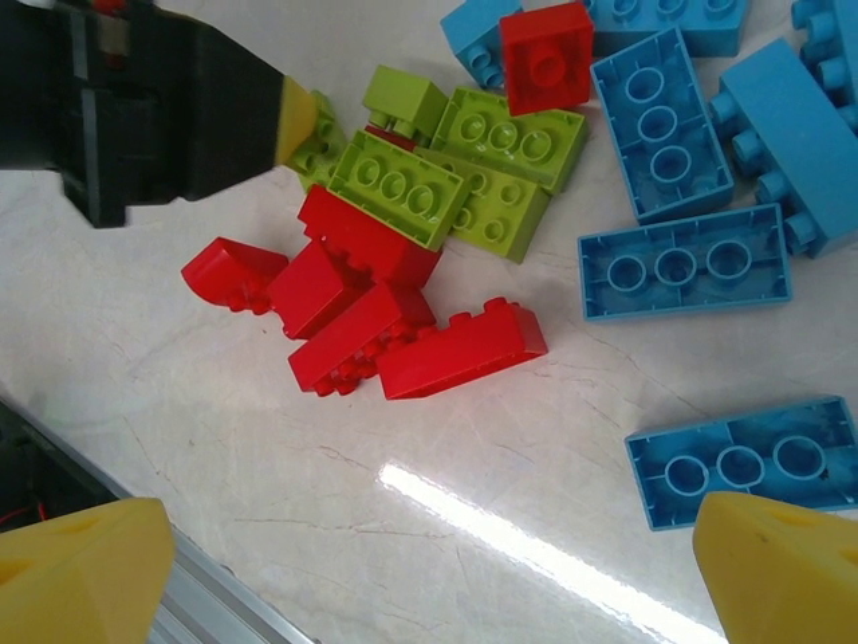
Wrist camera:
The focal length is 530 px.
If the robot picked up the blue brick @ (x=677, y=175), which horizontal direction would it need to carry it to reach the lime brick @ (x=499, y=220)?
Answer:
Left
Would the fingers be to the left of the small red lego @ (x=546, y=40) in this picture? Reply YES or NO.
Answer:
YES
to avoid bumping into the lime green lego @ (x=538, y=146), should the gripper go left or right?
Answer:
Left
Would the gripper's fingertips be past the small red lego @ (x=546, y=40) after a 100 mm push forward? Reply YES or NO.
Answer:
NO
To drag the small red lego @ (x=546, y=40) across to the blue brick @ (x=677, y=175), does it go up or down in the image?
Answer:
Down
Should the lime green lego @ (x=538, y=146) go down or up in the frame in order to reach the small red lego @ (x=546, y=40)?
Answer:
Up
